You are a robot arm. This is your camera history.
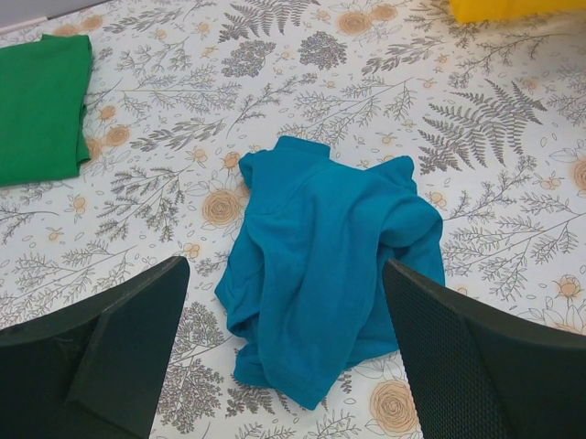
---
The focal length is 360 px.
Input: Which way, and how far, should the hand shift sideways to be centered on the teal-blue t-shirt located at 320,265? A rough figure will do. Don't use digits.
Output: right: one inch
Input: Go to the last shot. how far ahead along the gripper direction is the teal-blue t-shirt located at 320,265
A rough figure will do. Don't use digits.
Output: two inches
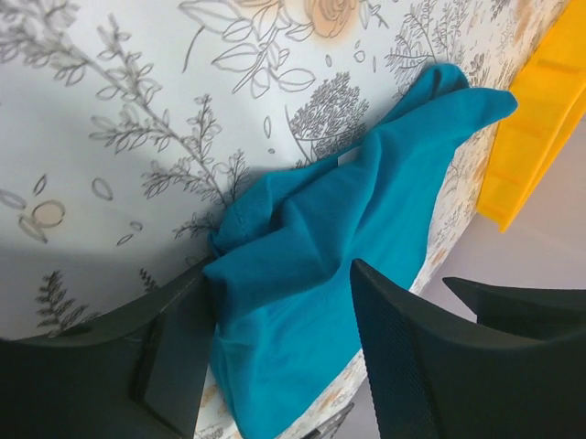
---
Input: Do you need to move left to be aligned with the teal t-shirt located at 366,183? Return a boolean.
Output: false
